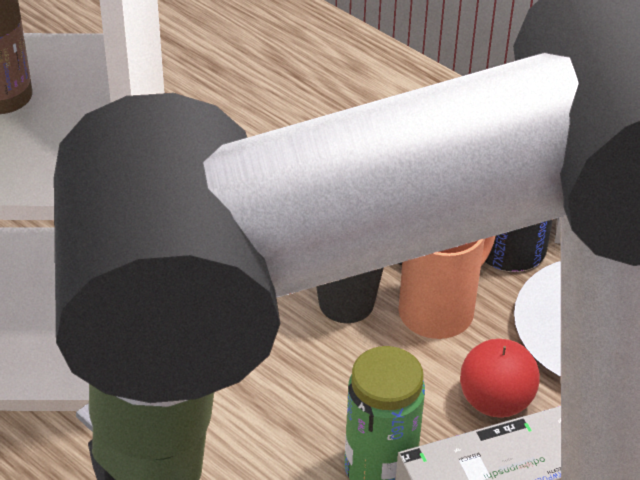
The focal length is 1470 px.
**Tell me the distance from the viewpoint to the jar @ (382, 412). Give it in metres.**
~1.19 metres

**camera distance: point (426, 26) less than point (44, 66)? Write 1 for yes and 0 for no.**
0

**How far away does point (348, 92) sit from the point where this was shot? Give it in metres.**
~1.66 metres

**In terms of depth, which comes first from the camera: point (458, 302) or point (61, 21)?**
Point (458, 302)

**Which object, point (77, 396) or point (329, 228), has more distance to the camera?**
Point (77, 396)

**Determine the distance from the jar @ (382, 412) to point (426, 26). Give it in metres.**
~0.91 metres

